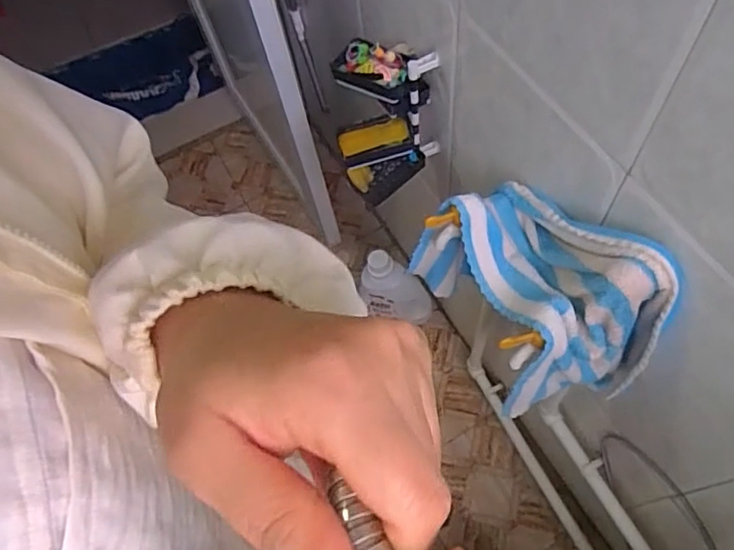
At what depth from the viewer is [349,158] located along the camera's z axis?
0.881 meters

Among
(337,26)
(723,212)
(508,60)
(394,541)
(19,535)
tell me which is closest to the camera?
(394,541)

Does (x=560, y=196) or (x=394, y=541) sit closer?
(x=394, y=541)

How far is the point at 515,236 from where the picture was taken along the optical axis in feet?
2.241

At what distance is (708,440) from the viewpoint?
637mm

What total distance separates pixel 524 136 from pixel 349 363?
60.1 cm

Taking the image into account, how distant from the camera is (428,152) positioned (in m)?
0.921

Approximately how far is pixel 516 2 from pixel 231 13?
118.4cm

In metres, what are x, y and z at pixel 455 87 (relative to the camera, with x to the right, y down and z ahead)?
(0.127, -0.268, 0.791)

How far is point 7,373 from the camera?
0.629 feet

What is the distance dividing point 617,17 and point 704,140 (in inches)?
4.89

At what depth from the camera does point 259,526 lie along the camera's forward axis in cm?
14.0

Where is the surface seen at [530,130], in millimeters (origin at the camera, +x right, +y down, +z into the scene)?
(196, -174, 659)

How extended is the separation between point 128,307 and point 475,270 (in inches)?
19.26

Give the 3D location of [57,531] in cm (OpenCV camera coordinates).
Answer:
(-10.3, 8.6, 19.2)

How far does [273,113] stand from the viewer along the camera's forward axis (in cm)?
176.0

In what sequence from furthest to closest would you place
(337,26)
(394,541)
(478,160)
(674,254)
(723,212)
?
(337,26) > (478,160) > (674,254) > (723,212) > (394,541)

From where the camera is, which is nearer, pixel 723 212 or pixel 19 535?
pixel 19 535

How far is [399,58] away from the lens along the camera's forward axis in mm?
793

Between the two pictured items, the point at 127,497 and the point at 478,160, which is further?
the point at 478,160

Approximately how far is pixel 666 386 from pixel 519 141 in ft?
1.157

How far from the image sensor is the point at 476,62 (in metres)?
0.698

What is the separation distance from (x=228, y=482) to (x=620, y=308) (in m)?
0.495
